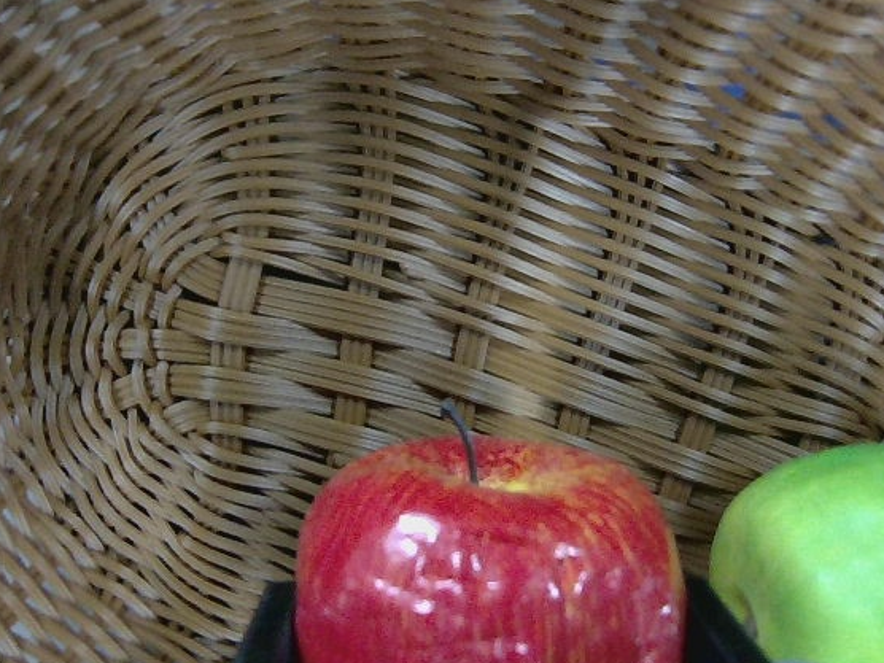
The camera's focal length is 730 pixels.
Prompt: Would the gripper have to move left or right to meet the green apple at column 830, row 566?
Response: Right.

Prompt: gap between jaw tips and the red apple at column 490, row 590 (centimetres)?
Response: 4.7 cm.

